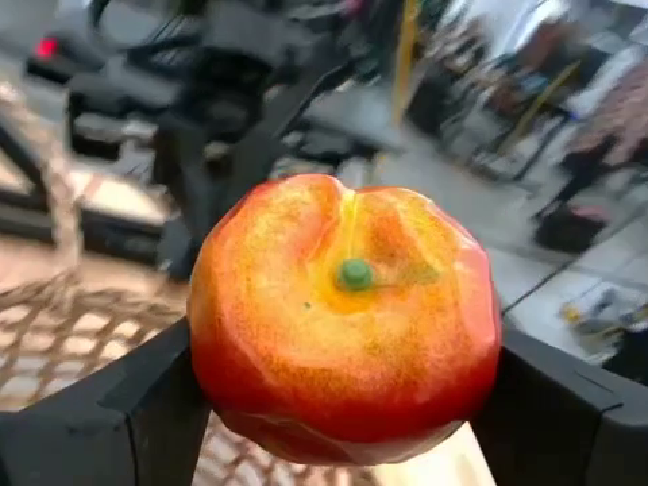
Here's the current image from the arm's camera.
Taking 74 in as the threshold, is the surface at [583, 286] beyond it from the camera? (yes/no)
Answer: Yes.
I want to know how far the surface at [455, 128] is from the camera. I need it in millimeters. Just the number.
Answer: 4827
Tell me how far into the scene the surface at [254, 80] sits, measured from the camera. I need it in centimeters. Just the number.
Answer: 26.9
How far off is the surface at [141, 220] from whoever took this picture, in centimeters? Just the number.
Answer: 56.4
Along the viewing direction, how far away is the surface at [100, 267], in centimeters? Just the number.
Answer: 49.8
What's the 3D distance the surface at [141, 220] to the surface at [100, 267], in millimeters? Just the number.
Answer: 91
